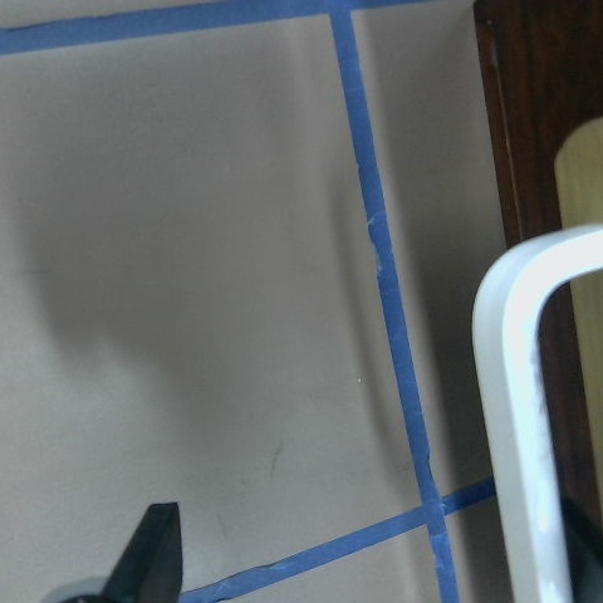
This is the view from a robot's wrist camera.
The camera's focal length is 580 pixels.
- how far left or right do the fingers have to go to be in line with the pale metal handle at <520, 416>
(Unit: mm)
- Right: 41 mm.
